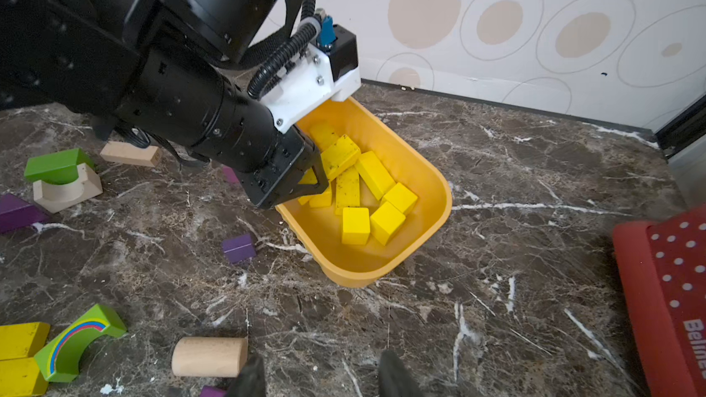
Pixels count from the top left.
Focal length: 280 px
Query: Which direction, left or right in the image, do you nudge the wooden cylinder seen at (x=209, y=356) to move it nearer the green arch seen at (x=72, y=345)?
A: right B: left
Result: B: left
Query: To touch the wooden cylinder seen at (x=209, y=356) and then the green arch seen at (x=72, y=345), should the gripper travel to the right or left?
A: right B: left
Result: B: left
